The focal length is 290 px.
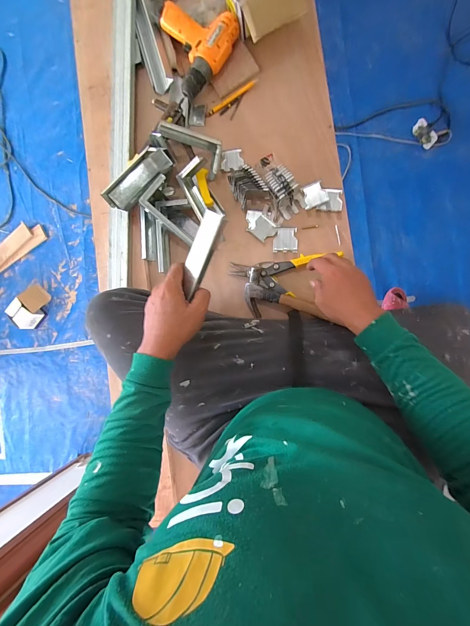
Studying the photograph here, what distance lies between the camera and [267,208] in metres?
0.63

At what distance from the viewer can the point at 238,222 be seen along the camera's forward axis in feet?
2.15

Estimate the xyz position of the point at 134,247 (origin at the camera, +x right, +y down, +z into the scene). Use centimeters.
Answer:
(-23.6, -15.4, 67.3)

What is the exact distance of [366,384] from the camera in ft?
1.56

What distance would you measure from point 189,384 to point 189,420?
0.06 metres

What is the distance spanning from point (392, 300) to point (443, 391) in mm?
915

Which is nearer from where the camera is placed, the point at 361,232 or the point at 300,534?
the point at 300,534

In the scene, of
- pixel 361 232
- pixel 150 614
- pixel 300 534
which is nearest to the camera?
pixel 150 614

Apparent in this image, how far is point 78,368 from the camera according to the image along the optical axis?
1.47 metres

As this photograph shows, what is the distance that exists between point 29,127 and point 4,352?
1.24m

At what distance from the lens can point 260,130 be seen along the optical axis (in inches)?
25.82

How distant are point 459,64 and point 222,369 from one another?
1720 mm

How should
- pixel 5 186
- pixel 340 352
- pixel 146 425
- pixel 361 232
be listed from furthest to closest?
pixel 5 186 > pixel 361 232 > pixel 340 352 > pixel 146 425

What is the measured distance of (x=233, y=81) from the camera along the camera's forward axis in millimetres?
661

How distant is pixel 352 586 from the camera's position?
0.17 meters

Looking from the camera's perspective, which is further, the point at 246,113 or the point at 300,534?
the point at 246,113

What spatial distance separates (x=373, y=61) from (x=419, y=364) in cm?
156.8

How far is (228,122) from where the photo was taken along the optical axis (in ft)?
2.18

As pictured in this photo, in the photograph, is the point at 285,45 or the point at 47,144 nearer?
the point at 285,45

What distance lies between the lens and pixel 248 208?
63.9 cm

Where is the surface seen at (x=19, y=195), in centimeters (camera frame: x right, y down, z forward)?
(-118.2, -64.6, 157.2)

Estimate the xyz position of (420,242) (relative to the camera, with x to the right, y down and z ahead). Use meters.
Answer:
(0.802, -0.304, 1.237)

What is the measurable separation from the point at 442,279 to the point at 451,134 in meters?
0.63
